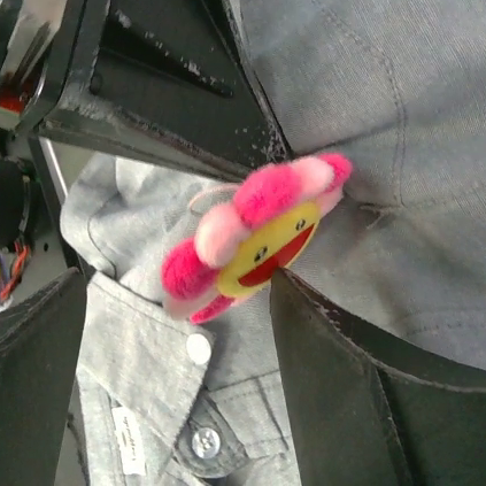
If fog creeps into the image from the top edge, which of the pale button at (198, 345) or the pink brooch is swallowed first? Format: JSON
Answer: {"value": "the pink brooch"}
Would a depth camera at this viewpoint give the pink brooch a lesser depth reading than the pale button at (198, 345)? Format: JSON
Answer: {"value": "yes"}
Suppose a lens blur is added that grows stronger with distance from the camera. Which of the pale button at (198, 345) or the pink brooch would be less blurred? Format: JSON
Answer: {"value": "the pink brooch"}
